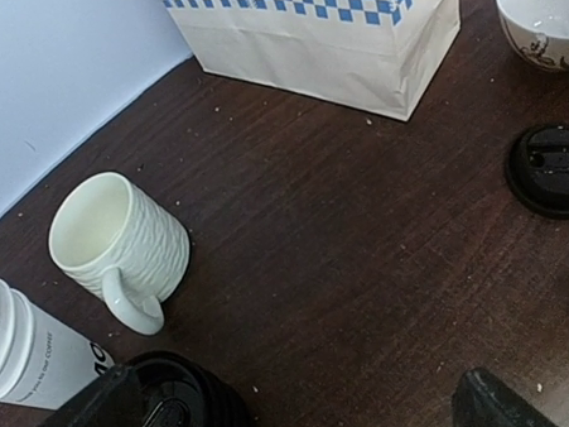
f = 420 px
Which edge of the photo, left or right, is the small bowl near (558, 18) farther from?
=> left
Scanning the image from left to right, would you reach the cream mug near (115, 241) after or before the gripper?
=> before
